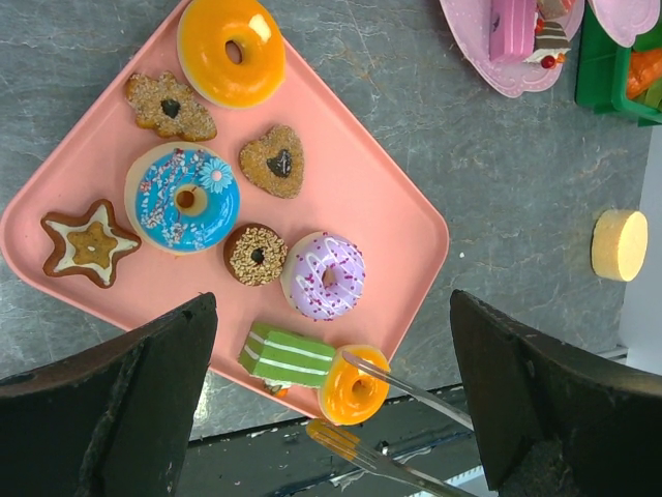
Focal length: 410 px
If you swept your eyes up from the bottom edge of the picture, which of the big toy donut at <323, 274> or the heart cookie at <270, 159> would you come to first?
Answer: the big toy donut
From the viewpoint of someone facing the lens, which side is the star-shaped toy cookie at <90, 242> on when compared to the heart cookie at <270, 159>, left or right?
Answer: right
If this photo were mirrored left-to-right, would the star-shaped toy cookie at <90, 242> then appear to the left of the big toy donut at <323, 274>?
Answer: no
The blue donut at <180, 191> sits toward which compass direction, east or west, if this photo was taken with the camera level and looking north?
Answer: west
